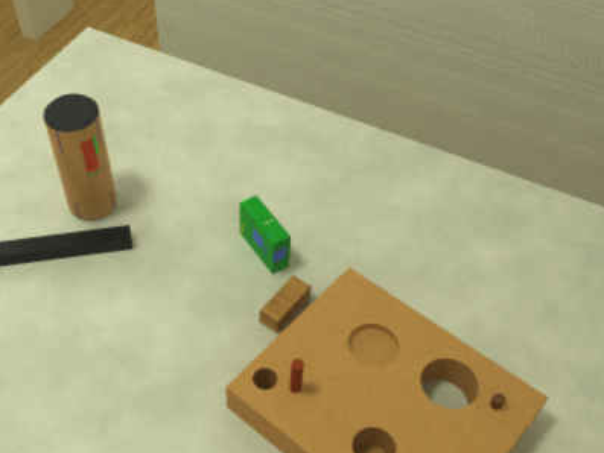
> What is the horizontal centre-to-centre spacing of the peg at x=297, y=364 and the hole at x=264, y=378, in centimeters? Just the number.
3
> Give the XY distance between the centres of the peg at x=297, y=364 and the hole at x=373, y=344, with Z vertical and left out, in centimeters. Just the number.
8
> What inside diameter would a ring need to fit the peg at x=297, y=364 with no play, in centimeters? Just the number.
1
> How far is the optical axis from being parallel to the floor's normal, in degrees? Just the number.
41
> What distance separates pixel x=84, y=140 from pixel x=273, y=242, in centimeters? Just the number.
20
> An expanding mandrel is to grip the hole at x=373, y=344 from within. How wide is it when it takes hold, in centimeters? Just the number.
4
